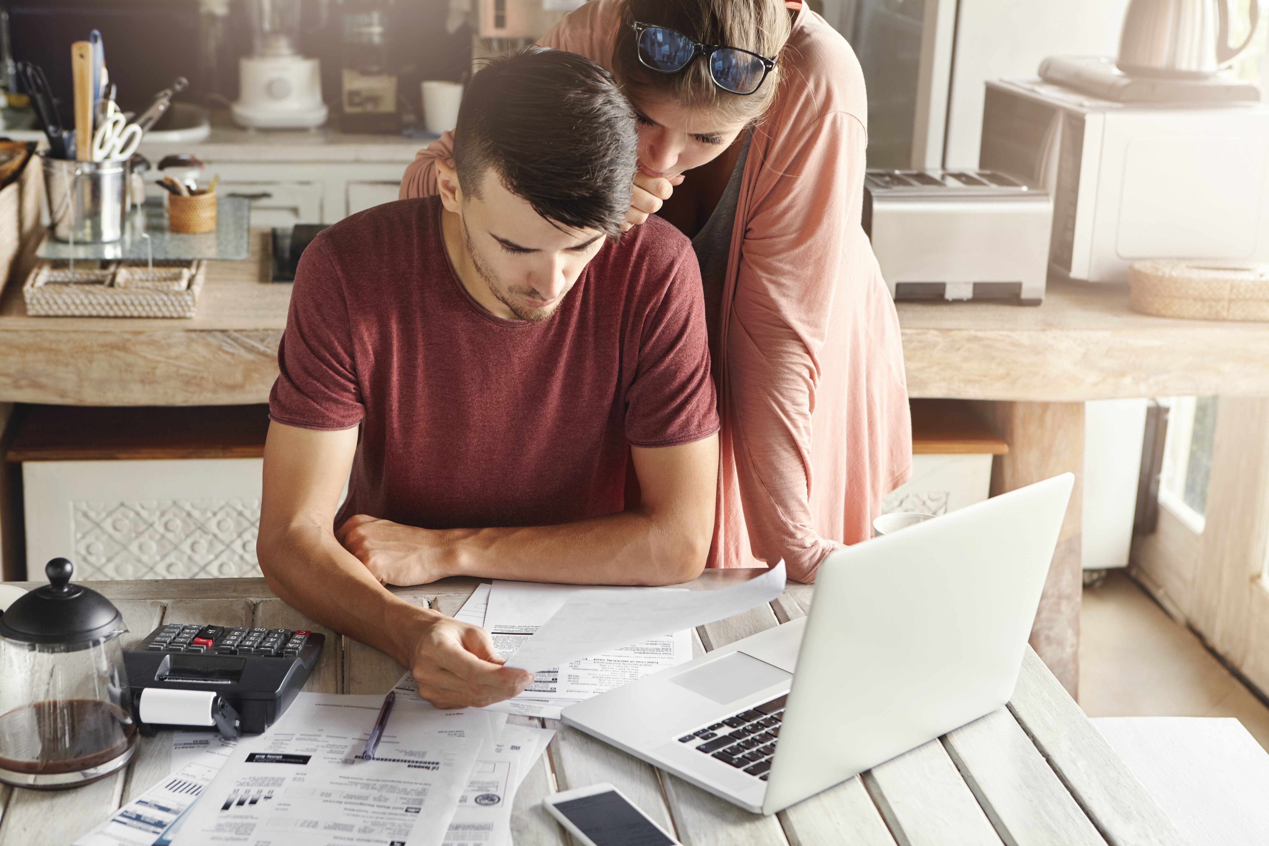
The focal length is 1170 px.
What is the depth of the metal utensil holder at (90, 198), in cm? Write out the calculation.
Edge pixels: (84, 161), (84, 243)
True size ~ 14.4 cm
Apparent size = 243 - 161 = 82 px
Depth = focal length * true size / apparent size = 1170 * 14.4 / 82 = 205.5 cm
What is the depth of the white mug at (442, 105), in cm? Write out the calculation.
Edge pixels: (438, 80), (438, 137)
True size ~ 15.5 cm
Apparent size = 137 - 80 = 57 px
Depth = focal length * true size / apparent size = 1170 * 15.5 / 57 = 318.2 cm
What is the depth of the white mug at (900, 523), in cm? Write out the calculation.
Edge pixels: (874, 536), (933, 515)
True size ~ 5.7 cm
Apparent size = sqrt((933 - 874)**2 + (536 - 515)**2) = 63 px
Depth = focal length * true size / apparent size = 1170 * 5.7 / 63 = 105.9 cm
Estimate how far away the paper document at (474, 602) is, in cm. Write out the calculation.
Edge pixels: (483, 583), (475, 625)
True size ~ 4.2 cm
Apparent size = sqrt((483 - 475)**2 + (625 - 583)**2) = 43 px
Depth = focal length * true size / apparent size = 1170 * 4.2 / 43 = 114.3 cm
